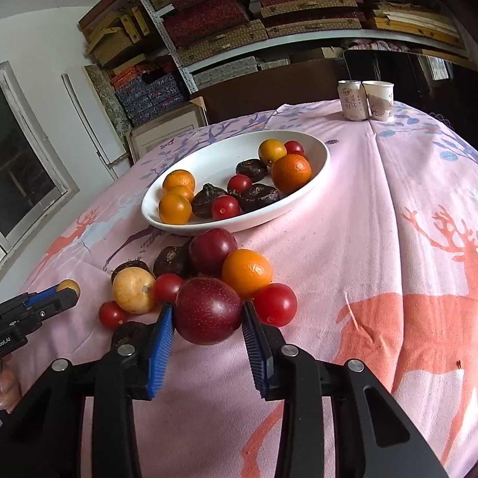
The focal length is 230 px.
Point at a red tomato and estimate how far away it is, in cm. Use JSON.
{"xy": [275, 301], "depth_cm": 13.1}
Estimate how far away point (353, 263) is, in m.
0.147
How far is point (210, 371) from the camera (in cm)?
13.3
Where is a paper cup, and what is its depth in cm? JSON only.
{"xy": [380, 110], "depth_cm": 29.9}
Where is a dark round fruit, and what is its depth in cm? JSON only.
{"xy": [208, 307], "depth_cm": 11.0}
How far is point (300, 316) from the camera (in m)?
0.138
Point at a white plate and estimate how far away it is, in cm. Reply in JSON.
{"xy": [214, 163], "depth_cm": 36.9}
